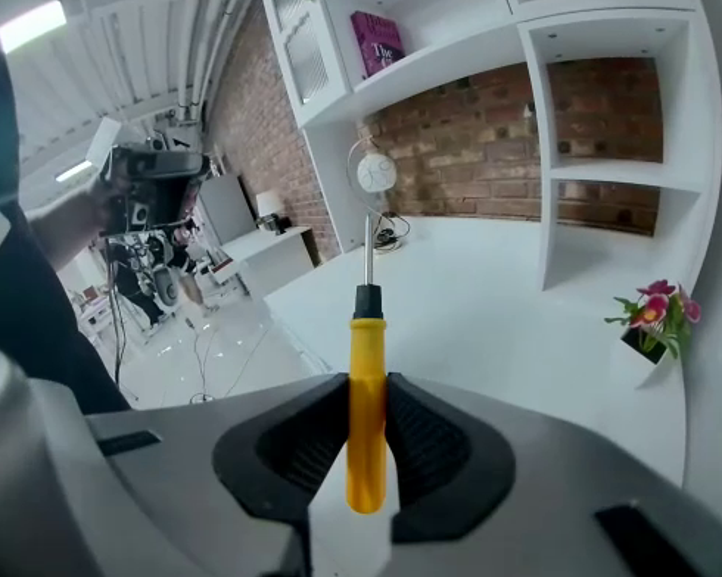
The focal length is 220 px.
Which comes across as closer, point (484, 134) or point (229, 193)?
point (484, 134)

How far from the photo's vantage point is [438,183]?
0.755 metres

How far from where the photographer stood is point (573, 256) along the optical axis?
0.418 metres

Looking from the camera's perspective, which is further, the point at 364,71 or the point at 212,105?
the point at 212,105

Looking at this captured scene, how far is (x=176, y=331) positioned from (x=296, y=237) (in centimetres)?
225.1

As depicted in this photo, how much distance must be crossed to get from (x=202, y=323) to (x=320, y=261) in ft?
6.070

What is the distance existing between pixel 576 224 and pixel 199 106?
3.627 m

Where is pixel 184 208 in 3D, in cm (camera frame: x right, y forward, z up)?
(-24.7, 25.4, 10.7)

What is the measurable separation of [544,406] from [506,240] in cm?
48.8

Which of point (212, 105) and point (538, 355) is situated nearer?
point (538, 355)

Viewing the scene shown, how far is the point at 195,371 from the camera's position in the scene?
1727 mm

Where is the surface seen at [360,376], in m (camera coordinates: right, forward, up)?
(-0.001, 0.112, -0.045)

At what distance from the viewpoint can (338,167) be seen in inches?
31.21

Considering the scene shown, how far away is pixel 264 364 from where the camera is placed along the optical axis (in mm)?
1657

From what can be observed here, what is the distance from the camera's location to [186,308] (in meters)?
2.986

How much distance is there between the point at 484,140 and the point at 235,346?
91.27 inches

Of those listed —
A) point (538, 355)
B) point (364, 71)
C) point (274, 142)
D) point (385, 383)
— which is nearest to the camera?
point (385, 383)

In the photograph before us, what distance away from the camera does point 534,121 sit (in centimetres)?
41.2

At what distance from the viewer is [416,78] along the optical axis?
0.416 meters

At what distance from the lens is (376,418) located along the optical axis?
10.8cm

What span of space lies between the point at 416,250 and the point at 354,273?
23.0cm

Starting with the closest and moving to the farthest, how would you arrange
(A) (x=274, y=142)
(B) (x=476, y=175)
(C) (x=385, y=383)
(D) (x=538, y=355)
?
1. (C) (x=385, y=383)
2. (D) (x=538, y=355)
3. (B) (x=476, y=175)
4. (A) (x=274, y=142)

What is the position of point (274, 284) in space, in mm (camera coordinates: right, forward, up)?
(-683, 1710, 23)
